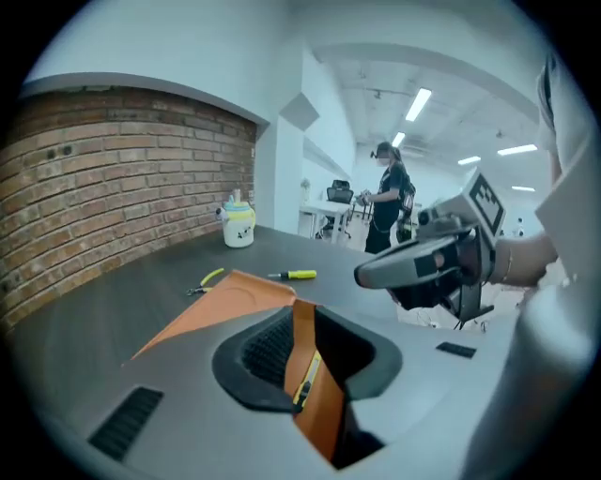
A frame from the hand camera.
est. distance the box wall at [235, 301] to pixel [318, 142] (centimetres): 191.4
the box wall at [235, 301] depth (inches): 8.2
